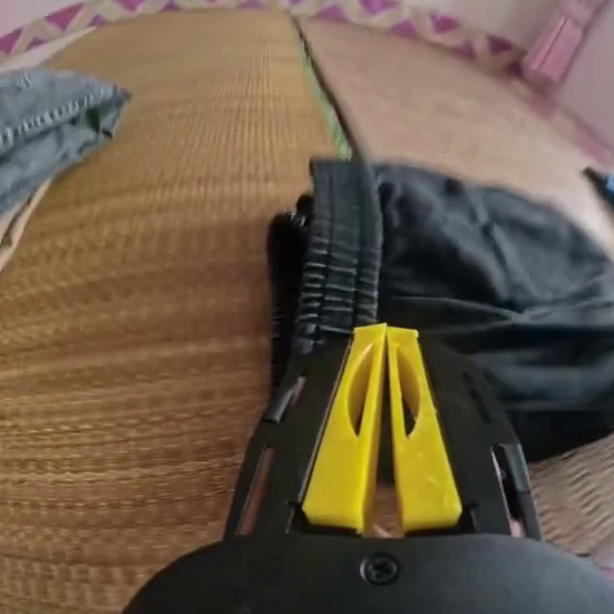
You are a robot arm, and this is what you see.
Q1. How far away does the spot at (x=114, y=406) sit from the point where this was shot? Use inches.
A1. 9.6 in.

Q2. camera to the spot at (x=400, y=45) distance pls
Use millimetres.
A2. It's about 1410 mm away.

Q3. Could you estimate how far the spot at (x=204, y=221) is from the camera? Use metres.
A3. The depth is 0.370 m.

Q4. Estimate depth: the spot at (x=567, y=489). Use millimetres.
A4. Around 228 mm.

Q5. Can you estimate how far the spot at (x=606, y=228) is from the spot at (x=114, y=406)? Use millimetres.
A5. Just about 1061 mm.

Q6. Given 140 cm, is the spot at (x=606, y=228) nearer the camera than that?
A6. yes

